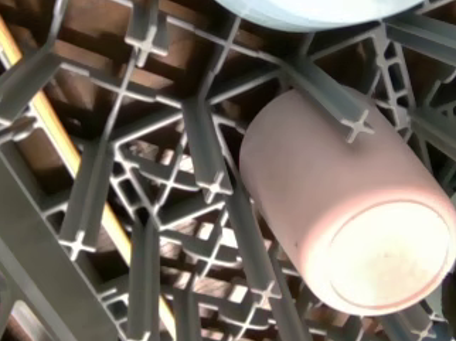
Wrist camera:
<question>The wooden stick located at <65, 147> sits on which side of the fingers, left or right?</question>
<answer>Easy: left.</answer>
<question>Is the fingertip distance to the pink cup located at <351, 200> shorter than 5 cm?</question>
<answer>no</answer>
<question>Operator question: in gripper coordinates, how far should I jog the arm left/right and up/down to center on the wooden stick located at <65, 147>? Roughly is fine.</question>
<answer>Move 7 cm left and 3 cm down.</answer>
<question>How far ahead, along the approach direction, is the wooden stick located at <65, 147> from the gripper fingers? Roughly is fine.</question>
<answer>I'd say 13 cm.</answer>
